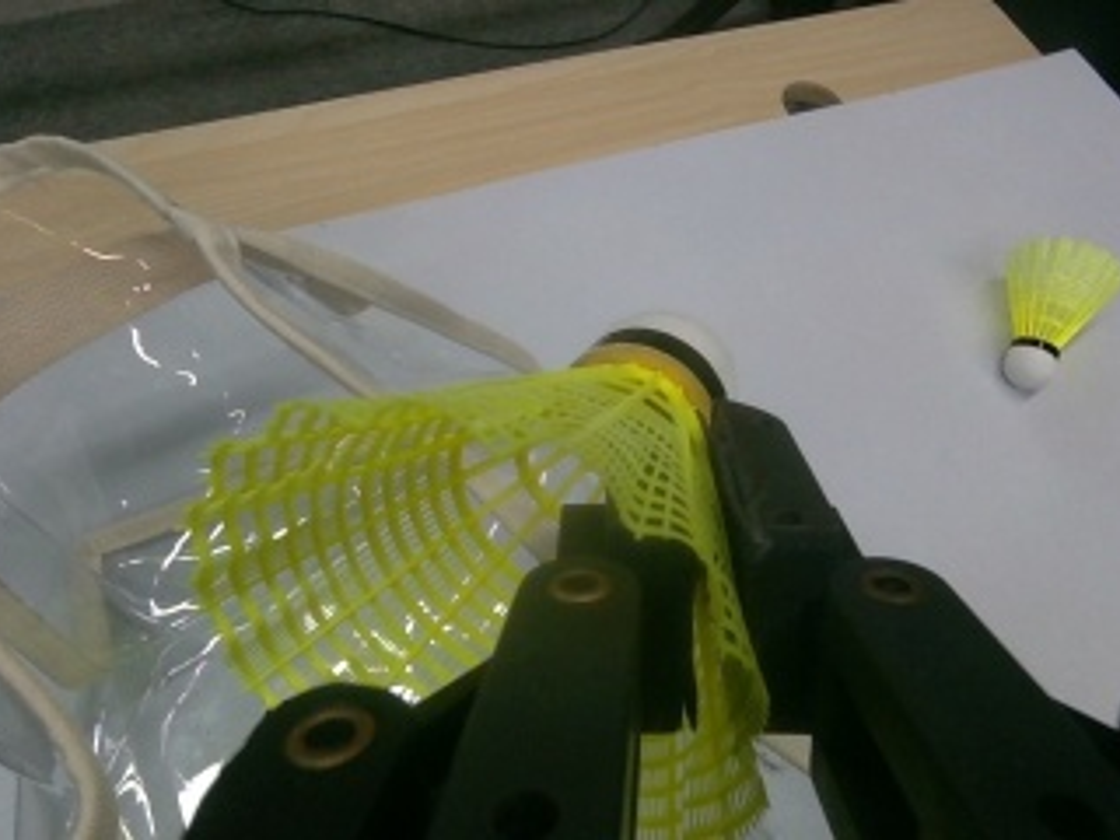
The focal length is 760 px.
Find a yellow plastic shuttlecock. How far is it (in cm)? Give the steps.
Location: (1062, 271)
Edge pixels: (1004, 274), (1076, 331)
Apparent size = sqrt((1076 - 1004)^2 + (331 - 274)^2) = 92 px
Real size: about 5.0 cm
Depth = focal length * real size / apparent size = 760 * 5.0 / 92 = 41.3 cm
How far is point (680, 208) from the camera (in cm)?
44.1
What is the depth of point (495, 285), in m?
0.391
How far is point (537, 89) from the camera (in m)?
0.489
